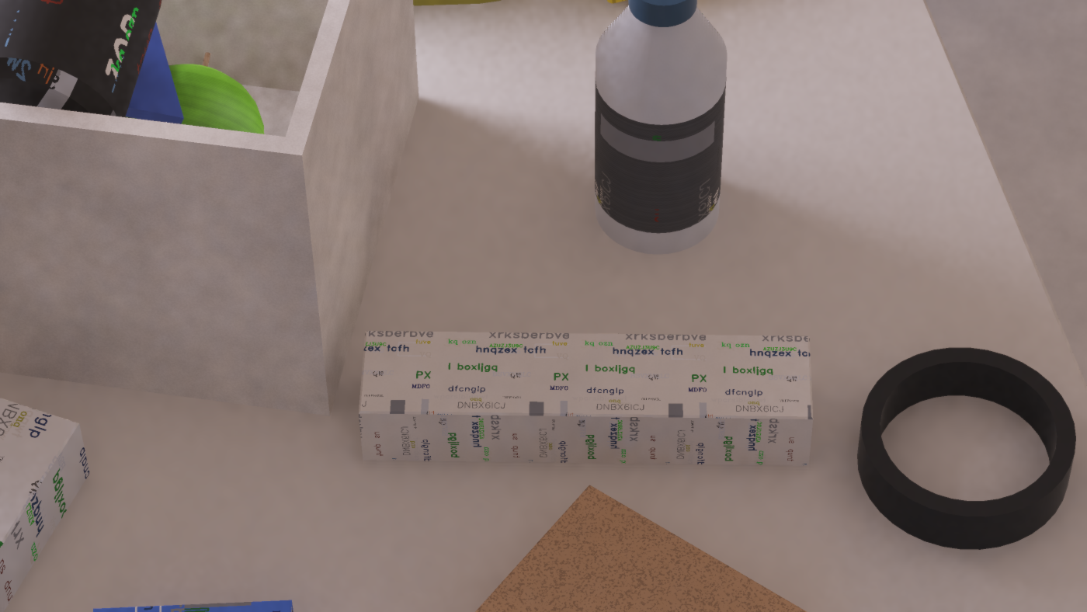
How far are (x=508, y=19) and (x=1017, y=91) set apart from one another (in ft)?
3.480

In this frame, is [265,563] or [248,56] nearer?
[265,563]

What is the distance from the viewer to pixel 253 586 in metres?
1.258

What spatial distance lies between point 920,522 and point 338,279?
0.274 metres

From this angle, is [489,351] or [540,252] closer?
[489,351]

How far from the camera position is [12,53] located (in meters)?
1.207

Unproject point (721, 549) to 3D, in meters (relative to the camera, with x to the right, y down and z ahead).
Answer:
(0.076, 0.104, 1.268)

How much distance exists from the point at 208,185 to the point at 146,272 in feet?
0.228

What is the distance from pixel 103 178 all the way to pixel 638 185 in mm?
256

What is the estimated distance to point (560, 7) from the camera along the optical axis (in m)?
1.482

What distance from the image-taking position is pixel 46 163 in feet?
3.996

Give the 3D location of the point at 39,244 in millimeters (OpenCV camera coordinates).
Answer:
(-214, -26, 1259)

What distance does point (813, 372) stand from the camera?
1.330 m

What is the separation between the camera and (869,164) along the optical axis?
1.411m

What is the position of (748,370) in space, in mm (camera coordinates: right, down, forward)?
(89, 28, 1286)

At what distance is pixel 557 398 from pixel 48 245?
227 mm

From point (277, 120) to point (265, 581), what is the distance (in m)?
0.268

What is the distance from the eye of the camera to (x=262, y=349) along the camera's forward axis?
1.288 m

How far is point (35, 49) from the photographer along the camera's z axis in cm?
120.8

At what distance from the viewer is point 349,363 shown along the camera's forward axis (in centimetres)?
133.6
